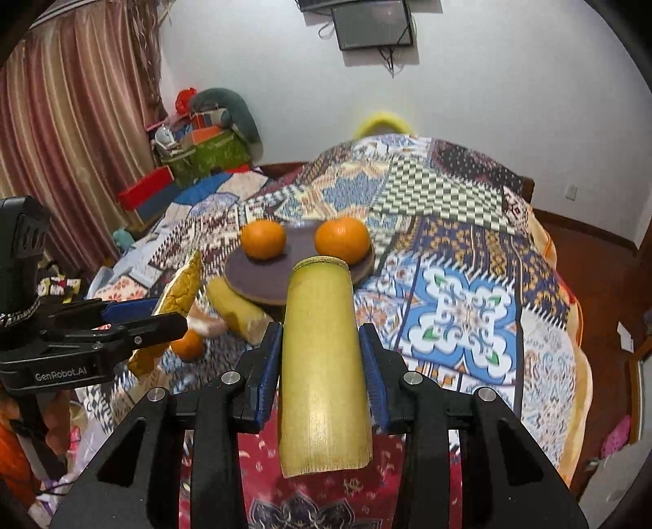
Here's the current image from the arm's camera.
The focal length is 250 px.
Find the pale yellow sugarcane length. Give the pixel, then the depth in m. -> x=322, y=366, 0.091 metres
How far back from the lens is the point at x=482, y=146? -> 1.048 metres
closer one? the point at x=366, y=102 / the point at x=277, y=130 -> the point at x=366, y=102
